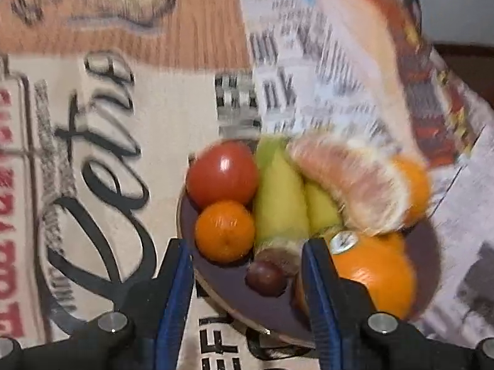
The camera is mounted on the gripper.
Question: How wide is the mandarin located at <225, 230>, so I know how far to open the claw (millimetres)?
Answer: 36

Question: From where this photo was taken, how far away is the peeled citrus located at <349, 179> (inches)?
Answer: 9.7

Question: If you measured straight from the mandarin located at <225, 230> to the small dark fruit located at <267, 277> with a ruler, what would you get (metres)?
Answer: 0.037

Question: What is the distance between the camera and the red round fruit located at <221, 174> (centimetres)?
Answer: 24.4

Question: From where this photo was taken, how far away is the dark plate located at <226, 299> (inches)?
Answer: 8.0

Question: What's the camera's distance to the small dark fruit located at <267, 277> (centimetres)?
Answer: 21.7

